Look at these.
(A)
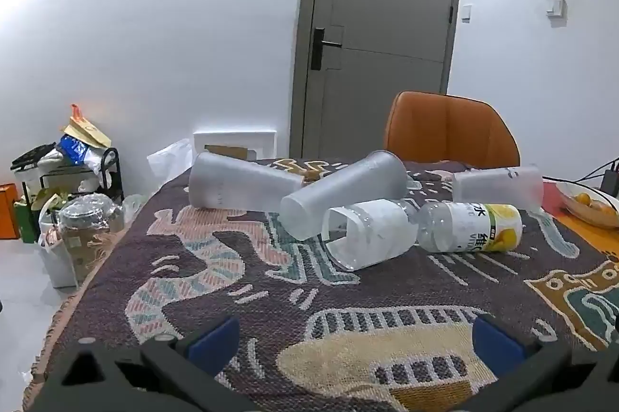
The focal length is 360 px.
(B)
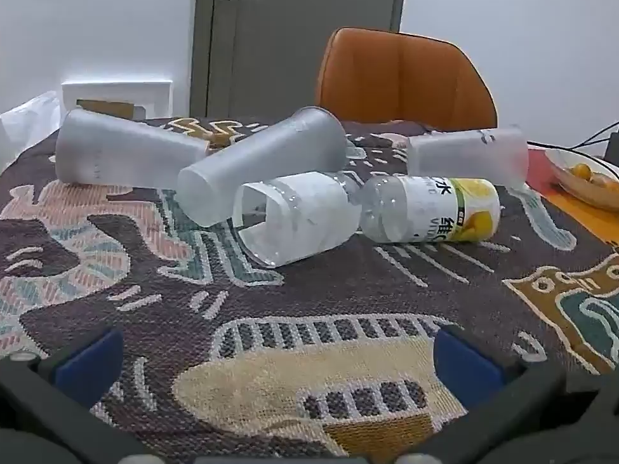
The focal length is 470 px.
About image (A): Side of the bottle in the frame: right.
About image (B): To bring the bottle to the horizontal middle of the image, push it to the left.
